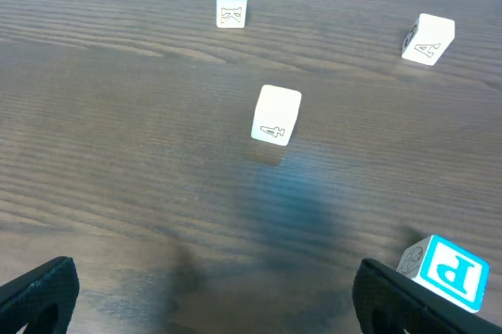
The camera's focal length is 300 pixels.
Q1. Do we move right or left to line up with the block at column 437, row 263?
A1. right

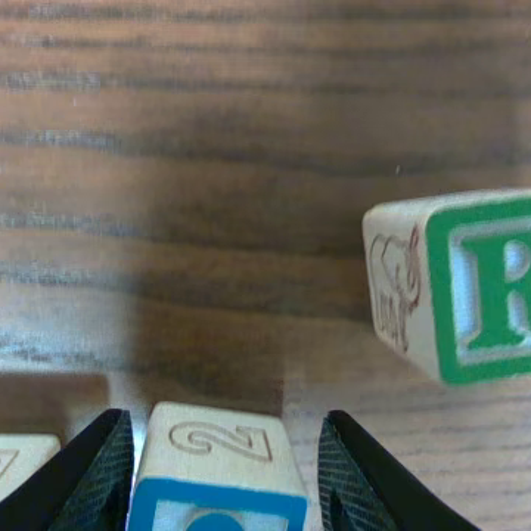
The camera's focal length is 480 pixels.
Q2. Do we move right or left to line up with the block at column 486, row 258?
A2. right

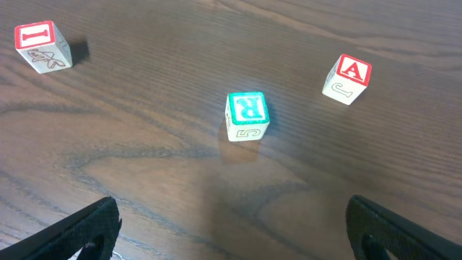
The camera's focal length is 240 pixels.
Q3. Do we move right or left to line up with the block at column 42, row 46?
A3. left

